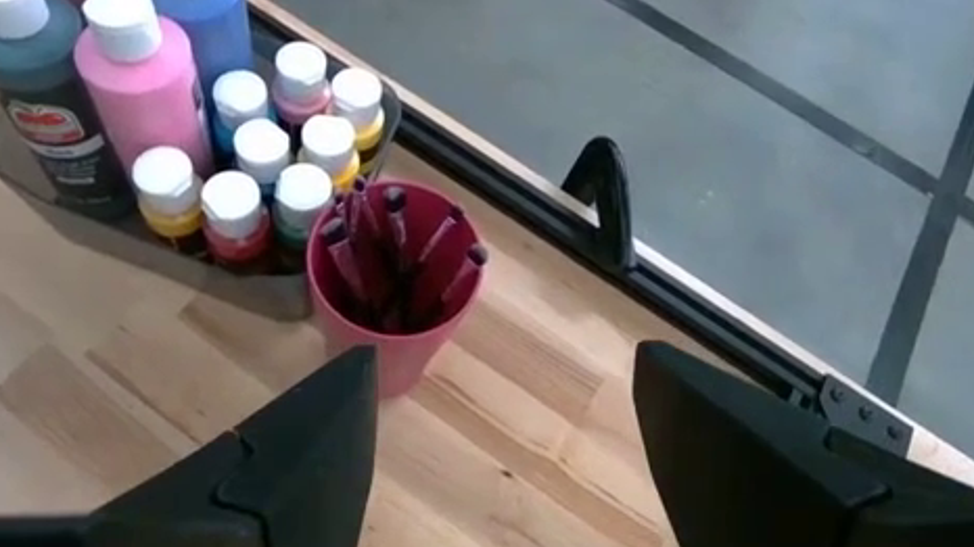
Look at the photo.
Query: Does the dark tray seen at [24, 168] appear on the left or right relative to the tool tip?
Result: Left
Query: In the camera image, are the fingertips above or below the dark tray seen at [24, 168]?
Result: Below
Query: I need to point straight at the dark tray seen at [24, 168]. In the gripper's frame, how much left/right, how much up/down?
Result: Left by 9.3 in / down by 1.1 in
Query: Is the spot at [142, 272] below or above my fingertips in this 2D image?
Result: Above
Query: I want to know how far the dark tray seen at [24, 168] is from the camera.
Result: 13.7 in
